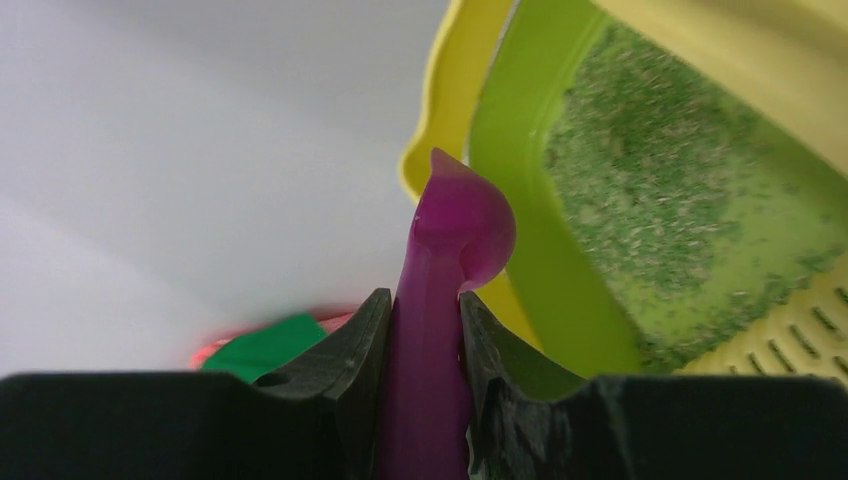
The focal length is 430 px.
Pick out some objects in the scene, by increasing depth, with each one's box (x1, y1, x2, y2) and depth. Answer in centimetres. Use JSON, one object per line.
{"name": "yellow green litter box", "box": [400, 0, 848, 385], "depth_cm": 38.7}
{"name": "green cloth", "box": [201, 314, 327, 383], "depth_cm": 79.5}

